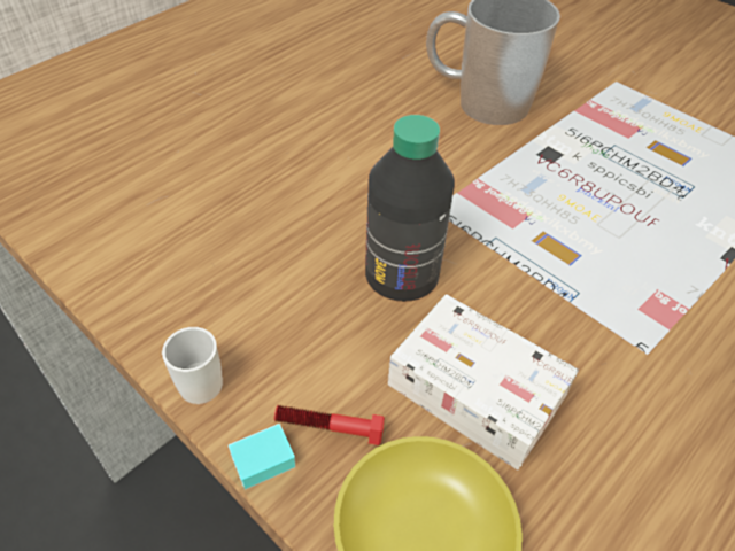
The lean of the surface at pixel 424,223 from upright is 0°.
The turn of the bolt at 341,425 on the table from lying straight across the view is 9°.
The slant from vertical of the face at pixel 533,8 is 1°.
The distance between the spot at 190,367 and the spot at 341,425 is 4.7 in.
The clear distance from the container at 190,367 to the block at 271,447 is 1.7 in.
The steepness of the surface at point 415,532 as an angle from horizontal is 0°.
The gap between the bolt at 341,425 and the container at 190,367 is 1.8 in.
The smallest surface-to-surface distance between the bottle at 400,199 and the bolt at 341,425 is 4.2 in.
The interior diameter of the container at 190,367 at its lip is 1.3 in.
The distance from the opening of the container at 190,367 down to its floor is 1.5 in.
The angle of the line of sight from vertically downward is 41°.
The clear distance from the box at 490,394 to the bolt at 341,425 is 1.0 in.
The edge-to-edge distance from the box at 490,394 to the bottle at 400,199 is 1.1 in.
